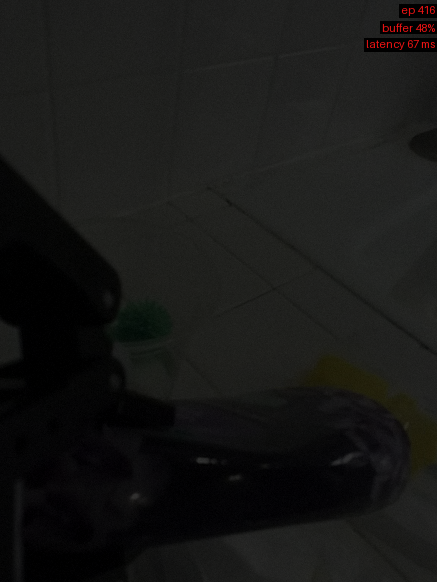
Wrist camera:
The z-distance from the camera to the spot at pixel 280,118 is 58 cm.
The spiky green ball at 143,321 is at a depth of 34 cm.
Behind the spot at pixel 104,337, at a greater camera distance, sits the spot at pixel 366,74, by 51 cm.
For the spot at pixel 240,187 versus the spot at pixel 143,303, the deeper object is the spot at pixel 240,187.
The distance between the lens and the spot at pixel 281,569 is 25 cm.
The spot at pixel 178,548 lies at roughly 25 cm from the camera.
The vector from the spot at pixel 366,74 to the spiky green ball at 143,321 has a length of 44 cm.
